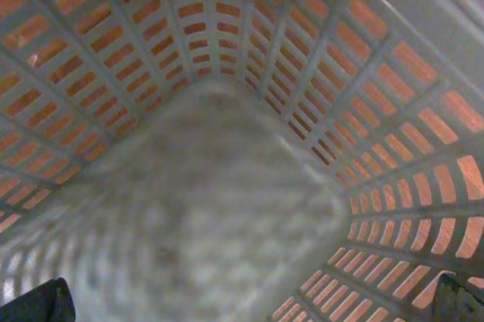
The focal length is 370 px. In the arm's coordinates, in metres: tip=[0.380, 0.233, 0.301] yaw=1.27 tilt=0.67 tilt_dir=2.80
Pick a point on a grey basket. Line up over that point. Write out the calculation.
Grey basket: pixel (441, 109)
Where the gripper would land: (246, 258)
Gap right in the picture ≈ 0.101 m
Gap up in the picture ≈ 0.084 m
Picture right, in the arm's axes = (cos(yaw), sin(yaw)) = (cos(1.27), sin(1.27)) = (0.296, 0.955)
Picture up, in the arm's axes = (-sin(yaw), cos(yaw)) = (-0.955, 0.296)
Move = gap right * picture right + gap up * picture up = 0.101 * (0.296, 0.955) + 0.084 * (-0.955, 0.296) = (-0.050, 0.121) m
Target = tip + move = (0.380, 0.233) + (-0.050, 0.121) = (0.330, 0.354) m
Distance to move = sqrt((-0.050)^2 + 0.121^2) = 0.131 m
Lined up before the move (within 0.02 m)? 0.131 >= 0.02, so no
